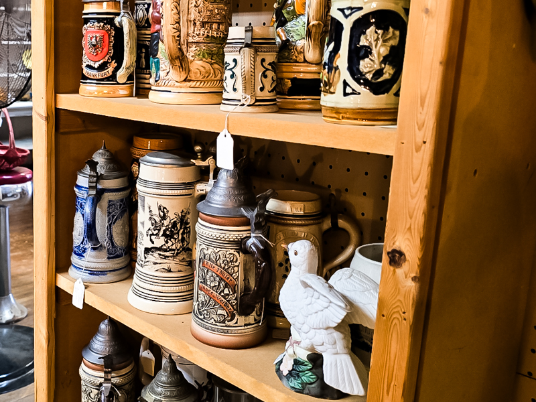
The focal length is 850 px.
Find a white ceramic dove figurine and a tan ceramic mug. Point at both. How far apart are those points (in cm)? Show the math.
White ceramic dove figurine: at (327, 316), depth ≈ 93.2 cm
Tan ceramic mug: at (295, 228), depth ≈ 111.3 cm
Offset in the image plane ≈ 9.5 cm
Depth offset = 111.3 − 93.2 = 18.1 cm
Total distance = √(offset in the image plane² + depth offset²) = √(9.5² + 18.1²) = 20.4 cm
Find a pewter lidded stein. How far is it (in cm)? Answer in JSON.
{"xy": [231, 264], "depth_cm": 108.0}
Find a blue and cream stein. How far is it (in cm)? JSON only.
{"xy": [101, 222], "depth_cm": 126.9}
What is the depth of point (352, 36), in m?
0.901
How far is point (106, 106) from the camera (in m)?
1.163
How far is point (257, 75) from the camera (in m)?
1.029
